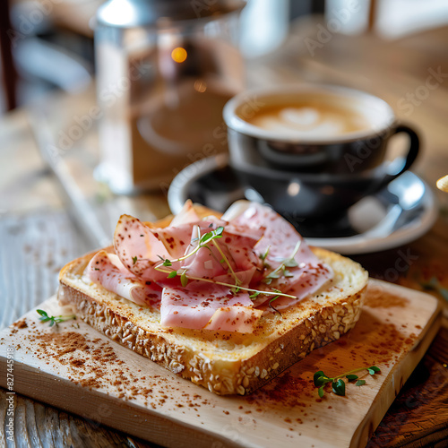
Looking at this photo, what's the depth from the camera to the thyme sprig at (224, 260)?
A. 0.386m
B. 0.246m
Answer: A. 0.386m
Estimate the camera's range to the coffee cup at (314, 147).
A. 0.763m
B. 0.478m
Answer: B. 0.478m
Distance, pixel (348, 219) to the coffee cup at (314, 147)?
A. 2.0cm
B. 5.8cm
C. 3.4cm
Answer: B. 5.8cm
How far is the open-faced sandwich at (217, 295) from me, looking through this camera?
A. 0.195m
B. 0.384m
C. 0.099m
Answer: B. 0.384m
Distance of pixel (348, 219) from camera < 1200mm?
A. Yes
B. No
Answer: A. Yes
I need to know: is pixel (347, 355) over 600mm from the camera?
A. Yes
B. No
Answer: B. No
